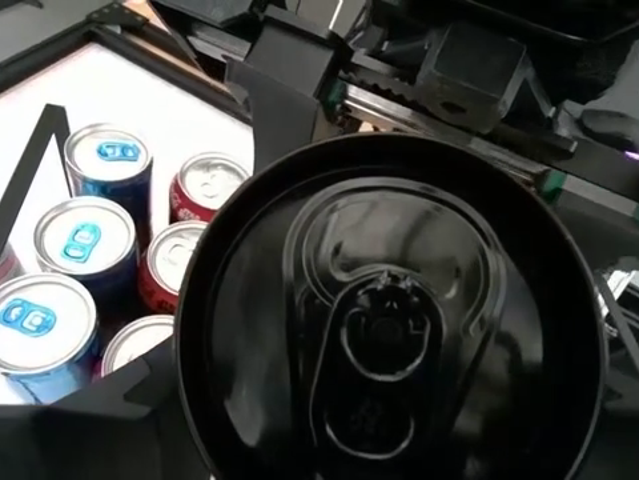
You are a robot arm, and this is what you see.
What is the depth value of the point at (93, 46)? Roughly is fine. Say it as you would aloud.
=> five hundred seventy-five millimetres
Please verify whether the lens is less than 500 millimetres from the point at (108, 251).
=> yes
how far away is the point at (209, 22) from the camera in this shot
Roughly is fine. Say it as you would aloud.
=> one hundred fifteen millimetres
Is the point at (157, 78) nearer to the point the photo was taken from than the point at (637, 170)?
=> no
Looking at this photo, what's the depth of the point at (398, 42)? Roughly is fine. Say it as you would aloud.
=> one hundred nineteen millimetres
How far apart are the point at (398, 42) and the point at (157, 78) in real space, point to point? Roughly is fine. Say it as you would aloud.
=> five hundred forty-five millimetres
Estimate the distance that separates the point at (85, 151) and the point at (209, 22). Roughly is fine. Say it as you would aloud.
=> one hundred eighty-seven millimetres
